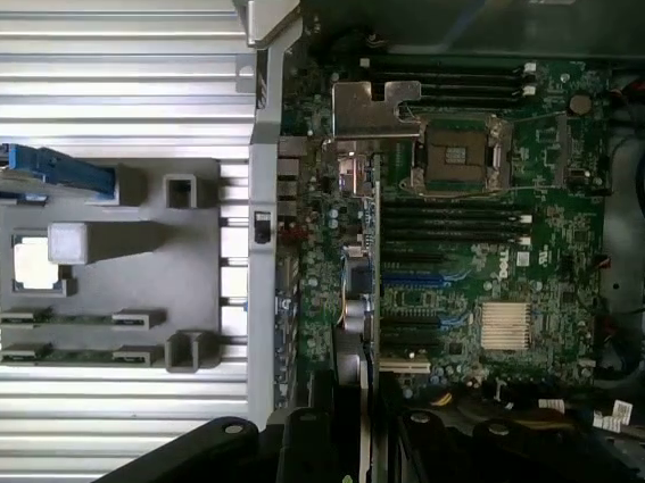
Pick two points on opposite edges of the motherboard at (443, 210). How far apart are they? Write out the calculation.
Physical size ≈ 30.5 cm
Edge pixels: (439, 388), (447, 59)
Size in pixels = sqrt((447 - 439)^2 + (388 - 59)^2) = 329 px
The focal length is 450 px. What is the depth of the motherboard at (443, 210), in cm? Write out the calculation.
Distance from the camera = focal length * physical size / size in pixels = 450 * 30.5 / 329 = 41.7 cm
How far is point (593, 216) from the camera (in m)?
0.414
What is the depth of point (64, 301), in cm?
44.0
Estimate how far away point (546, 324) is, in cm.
42.1
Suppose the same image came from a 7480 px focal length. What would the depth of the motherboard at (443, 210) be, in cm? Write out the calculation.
Distance from the camera = focal length * physical size / size in pixels = 7480 * 30.5 / 329 = 693.4 cm
